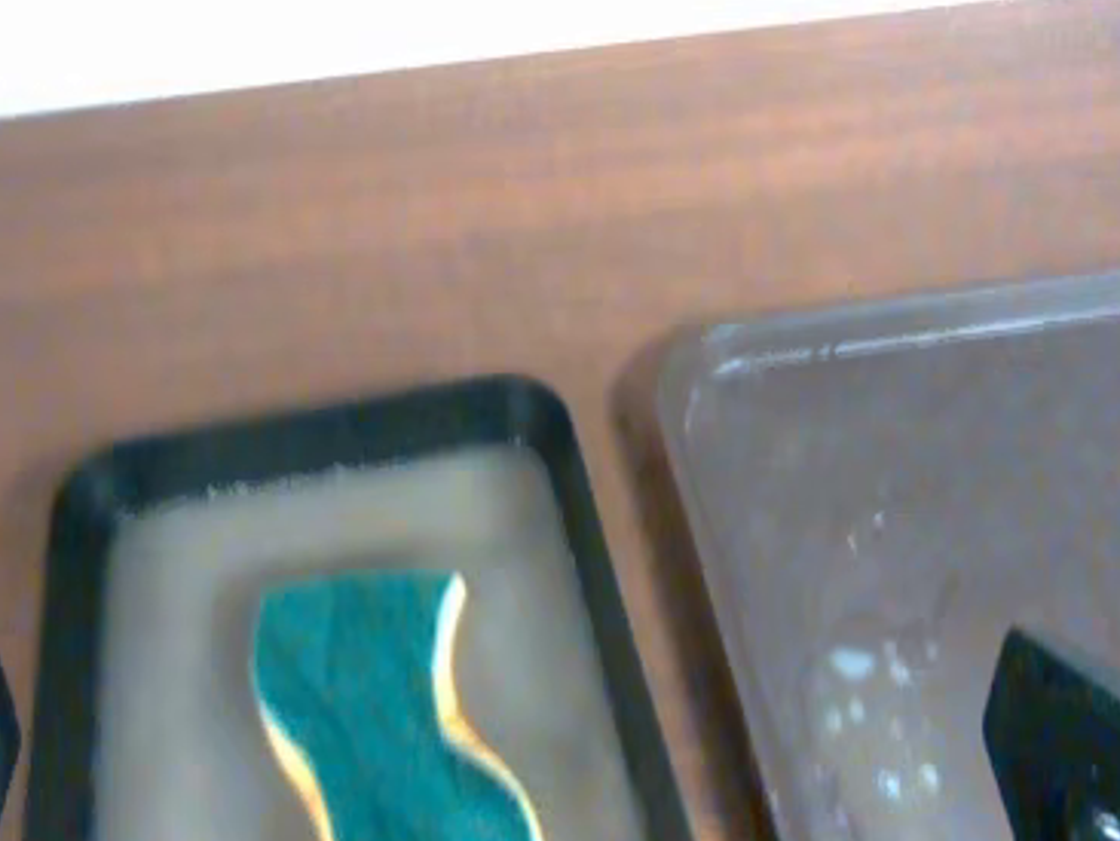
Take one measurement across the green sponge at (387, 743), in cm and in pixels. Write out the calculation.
Real size ≈ 5.6 cm
Edges: (289, 774), (465, 720)
Size in the image = √((465 − 289)² + (774 − 720)²) = 184 px
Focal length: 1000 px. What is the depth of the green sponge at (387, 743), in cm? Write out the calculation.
Depth = focal length × real size ÷ size in the image = 1000 × 5.6 ÷ 184 = 30.4 cm
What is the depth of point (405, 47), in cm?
57.2
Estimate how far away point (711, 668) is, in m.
0.345
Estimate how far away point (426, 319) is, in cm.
45.1
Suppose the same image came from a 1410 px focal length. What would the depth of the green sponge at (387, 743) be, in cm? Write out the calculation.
Depth = focal length × real size ÷ size in the image = 1410 × 5.6 ÷ 184 = 42.9 cm
